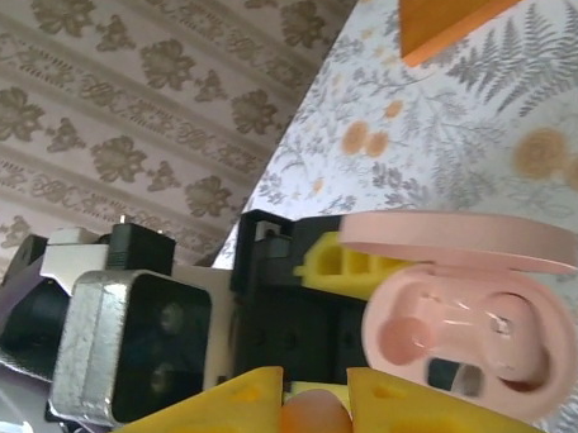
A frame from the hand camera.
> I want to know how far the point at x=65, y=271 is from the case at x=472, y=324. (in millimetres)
~127 mm
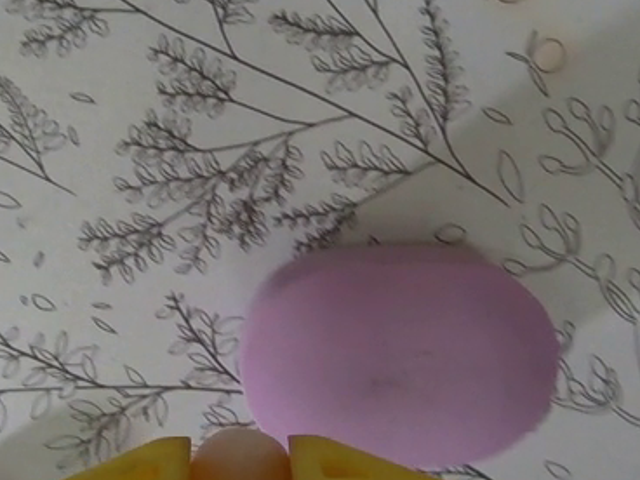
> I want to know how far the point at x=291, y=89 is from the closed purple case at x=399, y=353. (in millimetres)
~57 mm
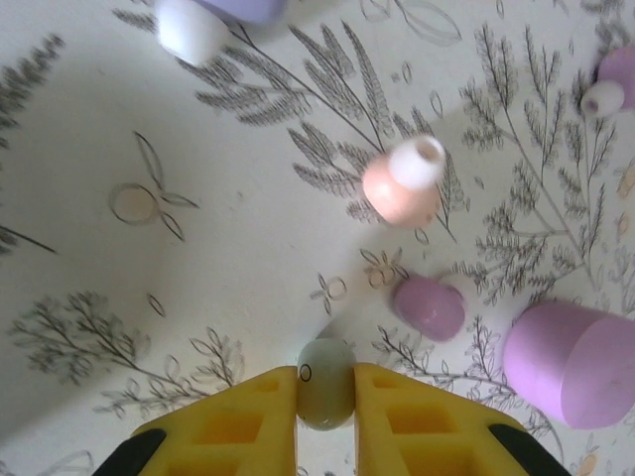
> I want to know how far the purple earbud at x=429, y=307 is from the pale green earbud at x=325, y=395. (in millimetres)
~35 mm
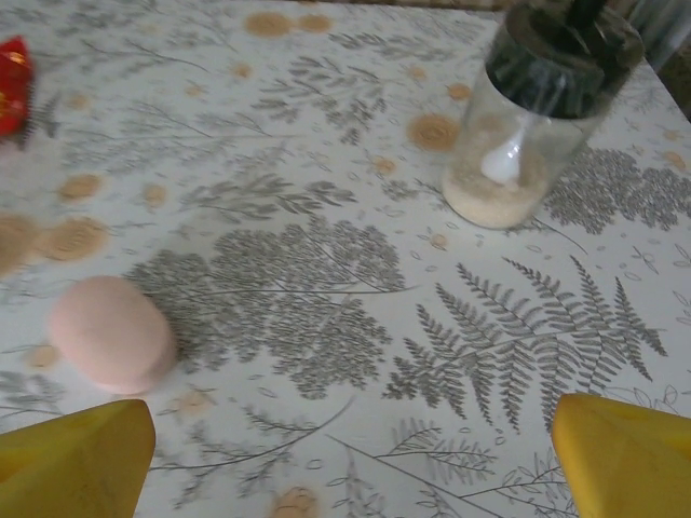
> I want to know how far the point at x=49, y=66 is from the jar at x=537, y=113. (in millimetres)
~341 mm
